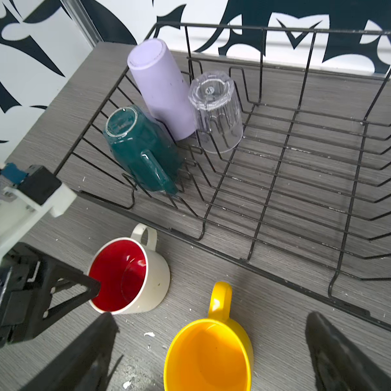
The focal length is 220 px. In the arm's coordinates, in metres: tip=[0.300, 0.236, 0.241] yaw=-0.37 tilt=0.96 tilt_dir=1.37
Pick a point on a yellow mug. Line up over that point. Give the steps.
Yellow mug: pixel (210, 355)
Spot straight below the gripper: (249, 318)
Offset right in the image ≈ -0.052 m
Offset up in the image ≈ -0.038 m
Image right, in the arm's axes = (cos(yaw), sin(yaw)) = (cos(-0.37), sin(-0.37)) = (0.932, -0.362)
Image up, in the arm's axes = (-sin(yaw), cos(yaw)) = (0.362, 0.932)
Move = offset right × image right + offset up × image up = -0.052 × (0.932, -0.362) + (-0.038) × (0.362, 0.932) = (-0.062, -0.017) m
Target = tip + move = (0.300, 0.236) + (-0.062, -0.017) = (0.238, 0.219) m
Distance to move = √((-0.062)² + (-0.017)²) = 0.064 m
Lined up before the move (within 0.02 m)? 0.064 ≥ 0.02, so no
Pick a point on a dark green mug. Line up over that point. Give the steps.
Dark green mug: pixel (139, 149)
Spot straight below the gripper: (249, 318)
Offset right in the image ≈ -0.118 m
Offset up in the image ≈ 0.186 m
Image right, in the arm's axes = (cos(yaw), sin(yaw)) = (cos(-0.37), sin(-0.37)) = (0.932, -0.362)
Image up, in the arm's axes = (-sin(yaw), cos(yaw)) = (0.362, 0.932)
Move = offset right × image right + offset up × image up = -0.118 × (0.932, -0.362) + 0.186 × (0.362, 0.932) = (-0.043, 0.216) m
Target = tip + move = (0.300, 0.236) + (-0.043, 0.216) = (0.257, 0.452) m
Distance to move = √((-0.043)² + 0.216²) = 0.220 m
Lined up before the move (within 0.02 m)? 0.220 ≥ 0.02, so no
